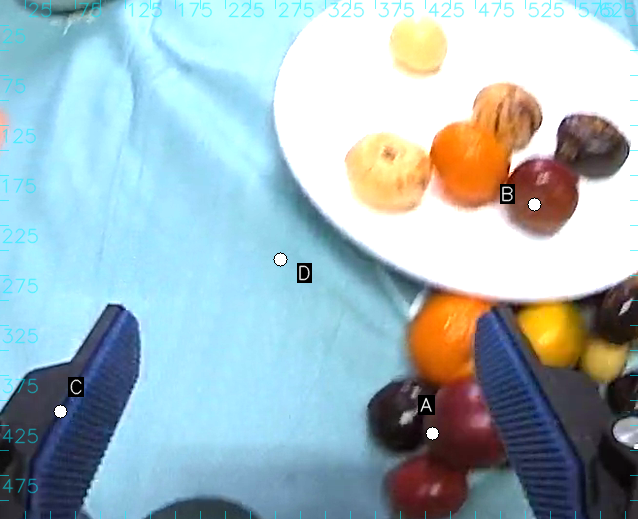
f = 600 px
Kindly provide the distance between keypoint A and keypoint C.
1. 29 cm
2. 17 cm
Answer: 2
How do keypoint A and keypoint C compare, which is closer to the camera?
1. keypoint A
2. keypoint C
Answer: 2
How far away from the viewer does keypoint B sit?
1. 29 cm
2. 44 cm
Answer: 1
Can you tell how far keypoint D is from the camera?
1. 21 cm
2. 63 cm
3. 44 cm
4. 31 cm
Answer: 4
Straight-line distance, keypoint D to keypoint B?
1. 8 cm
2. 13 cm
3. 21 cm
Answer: 2
